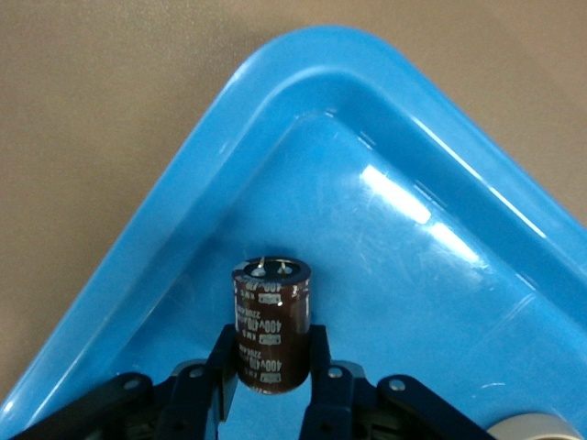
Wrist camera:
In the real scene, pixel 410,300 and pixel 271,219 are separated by 7.2 cm, point to point.
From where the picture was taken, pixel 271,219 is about 14.5 cm away.
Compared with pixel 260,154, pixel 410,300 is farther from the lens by 2.5 cm.
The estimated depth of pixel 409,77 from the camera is 10.6 cm.
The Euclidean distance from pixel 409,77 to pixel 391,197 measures 5.1 cm.
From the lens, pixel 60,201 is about 14.2 cm away.
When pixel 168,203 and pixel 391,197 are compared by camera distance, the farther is pixel 391,197.
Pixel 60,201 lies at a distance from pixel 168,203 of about 6.2 cm.
